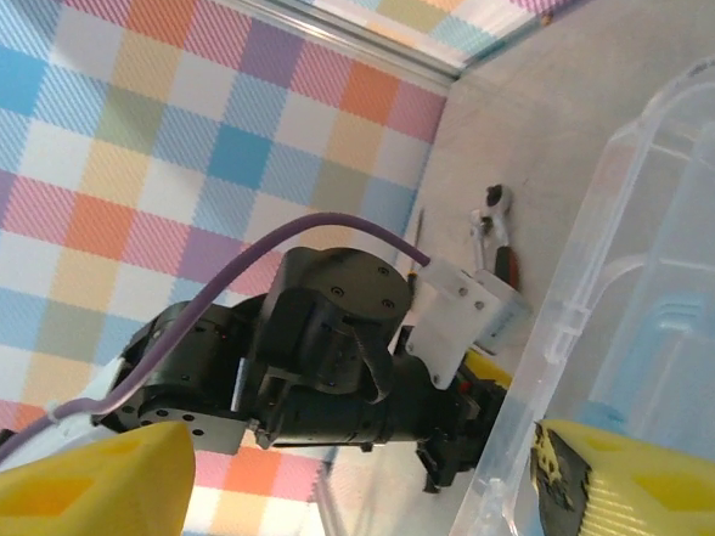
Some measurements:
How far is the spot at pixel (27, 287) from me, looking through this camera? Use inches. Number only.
28.6
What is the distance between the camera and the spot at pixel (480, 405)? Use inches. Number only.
12.0
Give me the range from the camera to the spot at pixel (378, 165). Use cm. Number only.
83.7
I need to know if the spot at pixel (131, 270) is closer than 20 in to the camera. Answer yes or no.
no
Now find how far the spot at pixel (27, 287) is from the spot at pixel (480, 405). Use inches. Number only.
28.5
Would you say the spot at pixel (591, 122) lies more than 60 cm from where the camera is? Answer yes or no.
no
